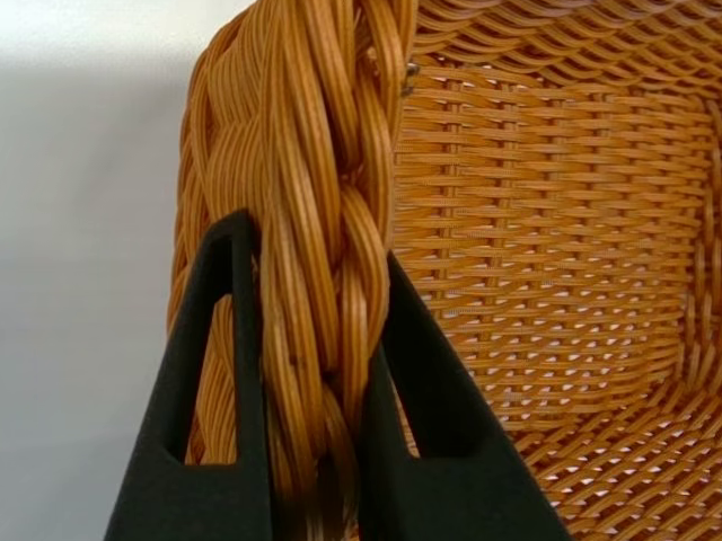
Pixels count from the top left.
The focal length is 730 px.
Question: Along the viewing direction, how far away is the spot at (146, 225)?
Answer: 27.2 cm.

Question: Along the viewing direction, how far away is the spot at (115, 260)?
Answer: 26.7 cm.

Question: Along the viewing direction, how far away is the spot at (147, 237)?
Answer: 27.3 cm.

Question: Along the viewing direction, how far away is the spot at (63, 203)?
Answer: 25.1 cm.

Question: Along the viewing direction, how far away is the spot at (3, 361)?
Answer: 24.5 cm.

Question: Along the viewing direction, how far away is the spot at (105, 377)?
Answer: 27.0 cm.

